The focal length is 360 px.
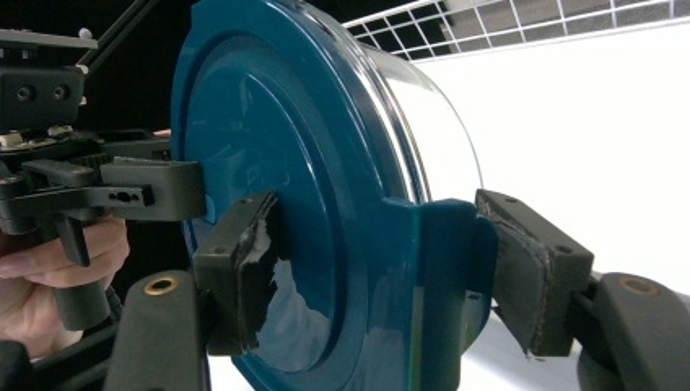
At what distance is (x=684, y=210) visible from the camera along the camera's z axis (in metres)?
0.230

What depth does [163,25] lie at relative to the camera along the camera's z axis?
1.043 m

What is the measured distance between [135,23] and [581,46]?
3.606ft

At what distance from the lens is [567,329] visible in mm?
68

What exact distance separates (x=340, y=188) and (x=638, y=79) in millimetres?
243

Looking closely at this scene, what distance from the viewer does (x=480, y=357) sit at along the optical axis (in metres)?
0.342

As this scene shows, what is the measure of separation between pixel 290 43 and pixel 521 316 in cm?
7.9

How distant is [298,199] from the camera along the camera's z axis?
9.1 centimetres

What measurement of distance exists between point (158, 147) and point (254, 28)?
0.138 meters

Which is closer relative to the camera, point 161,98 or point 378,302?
point 378,302

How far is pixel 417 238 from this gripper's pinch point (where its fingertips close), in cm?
5.0

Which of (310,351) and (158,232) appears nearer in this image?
(310,351)

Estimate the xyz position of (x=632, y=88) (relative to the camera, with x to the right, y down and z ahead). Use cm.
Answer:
(18.4, -6.8, 22.4)

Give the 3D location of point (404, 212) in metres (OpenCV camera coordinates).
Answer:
(0.011, 0.003, 0.063)

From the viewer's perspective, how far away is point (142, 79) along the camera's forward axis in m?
1.037

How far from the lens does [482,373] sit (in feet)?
1.093

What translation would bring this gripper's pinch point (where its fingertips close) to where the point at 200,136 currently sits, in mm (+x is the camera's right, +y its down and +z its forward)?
(-74, -33, 48)

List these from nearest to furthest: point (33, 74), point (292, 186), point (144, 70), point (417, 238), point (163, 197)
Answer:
point (417, 238)
point (292, 186)
point (163, 197)
point (33, 74)
point (144, 70)

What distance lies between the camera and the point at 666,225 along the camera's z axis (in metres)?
0.240

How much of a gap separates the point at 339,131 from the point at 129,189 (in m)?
0.105

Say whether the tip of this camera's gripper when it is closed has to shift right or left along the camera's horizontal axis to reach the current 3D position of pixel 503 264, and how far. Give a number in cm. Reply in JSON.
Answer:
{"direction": "right", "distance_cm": 2.8}

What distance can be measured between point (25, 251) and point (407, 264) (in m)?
0.222

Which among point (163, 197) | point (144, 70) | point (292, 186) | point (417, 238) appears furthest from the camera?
point (144, 70)

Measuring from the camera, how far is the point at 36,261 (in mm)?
188

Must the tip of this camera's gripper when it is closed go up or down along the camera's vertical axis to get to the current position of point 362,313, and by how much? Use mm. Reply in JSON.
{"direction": "down", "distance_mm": 21}

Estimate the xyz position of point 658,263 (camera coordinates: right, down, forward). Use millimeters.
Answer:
(225, 49, 251)

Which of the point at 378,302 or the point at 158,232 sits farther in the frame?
the point at 158,232
